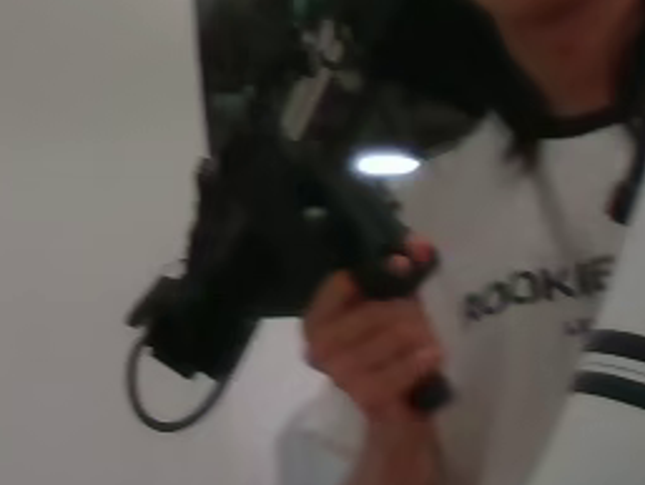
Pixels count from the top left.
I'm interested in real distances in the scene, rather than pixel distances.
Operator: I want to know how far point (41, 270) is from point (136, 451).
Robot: 0.8 ft.
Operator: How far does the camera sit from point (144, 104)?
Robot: 6.1 ft.
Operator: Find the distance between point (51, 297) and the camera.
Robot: 5.7 ft.
